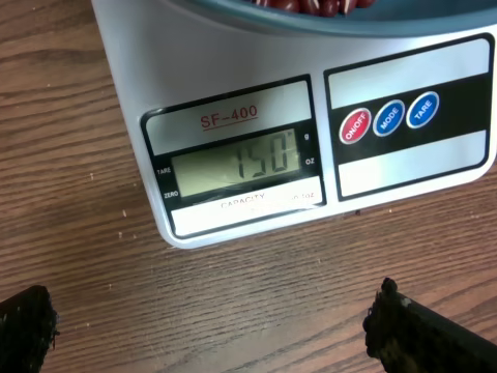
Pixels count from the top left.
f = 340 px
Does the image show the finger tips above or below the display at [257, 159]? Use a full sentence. The finger tips appear below the display at [257, 159] in the image.
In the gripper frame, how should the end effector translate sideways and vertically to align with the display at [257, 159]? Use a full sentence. Aligning the claw with the display at [257, 159] in the gripper frame takes 1.7 cm to the right and 2.2 cm up.
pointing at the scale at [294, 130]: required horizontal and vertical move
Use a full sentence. You point straight at the scale after moving 3.2 cm to the right and 3.3 cm up.
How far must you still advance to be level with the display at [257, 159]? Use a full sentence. Along the gripper's pointing direction, the display at [257, 159] lies ahead of the fingertips by 6.0 cm.
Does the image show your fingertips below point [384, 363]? No.
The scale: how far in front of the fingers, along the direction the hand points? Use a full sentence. In the gripper's forward direction, the gap from the tips to the scale measures 6.3 cm.
